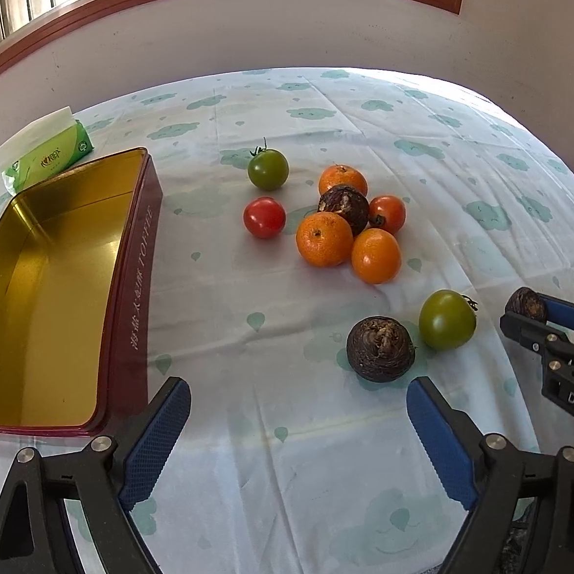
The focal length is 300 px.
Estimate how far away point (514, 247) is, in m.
0.238
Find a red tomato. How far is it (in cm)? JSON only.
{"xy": [264, 213], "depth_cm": 20.8}
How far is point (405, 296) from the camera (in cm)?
20.2
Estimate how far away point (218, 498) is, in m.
0.130
